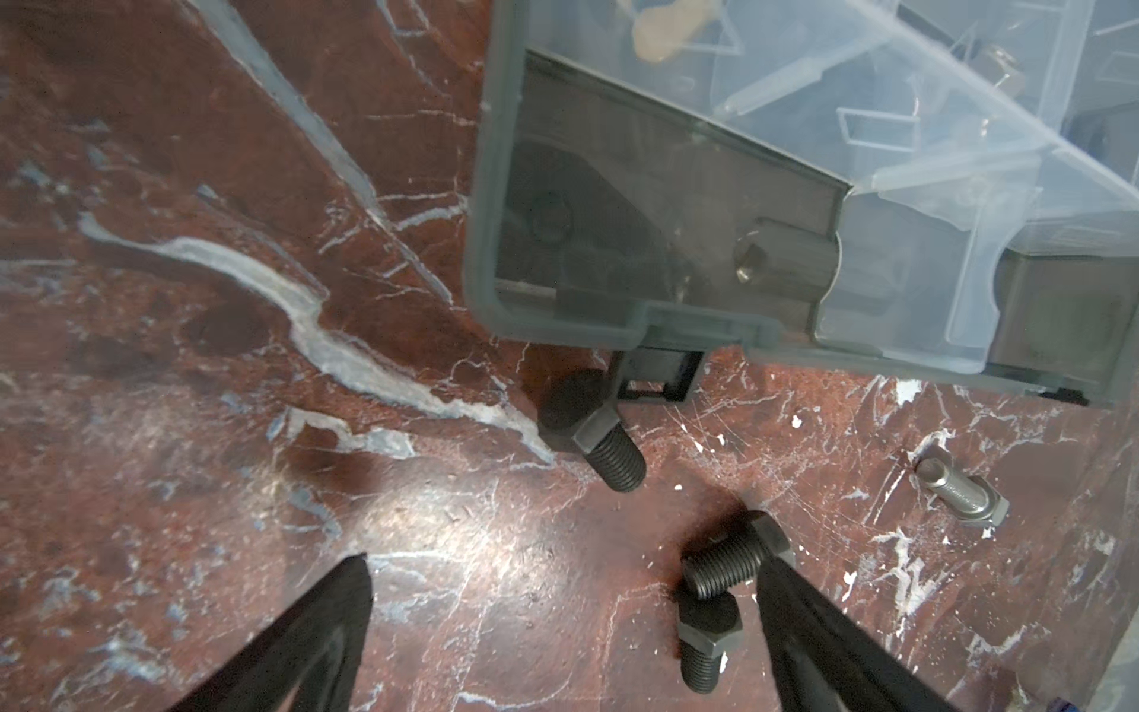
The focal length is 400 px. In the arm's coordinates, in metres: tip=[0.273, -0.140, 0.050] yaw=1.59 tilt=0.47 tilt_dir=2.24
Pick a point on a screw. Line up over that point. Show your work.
Screw: at (725, 565)
Going straight down, the gripper lands at: (514, 492)
Offset right in the picture ≈ 0.080 m
Offset up in the picture ≈ -0.038 m
Picture right, in the arm's axes = (cos(yaw), sin(yaw)) = (cos(1.59), sin(1.59)) = (-0.019, 1.000)
Picture up, in the arm's axes = (-sin(yaw), cos(yaw)) = (-1.000, -0.019)
Move = offset right · picture right + offset up · picture up = 0.080 · (-0.019, 1.000) + (-0.038) · (-1.000, -0.019) = (0.036, 0.081) m
Goal = tip + move = (0.273, -0.140) + (0.036, 0.081) = (0.309, -0.059) m
Distance to move = √(0.036² + 0.081²) = 0.089 m
Lined up to begin with (within 0.02 m)? 0.089 ≥ 0.02, so no
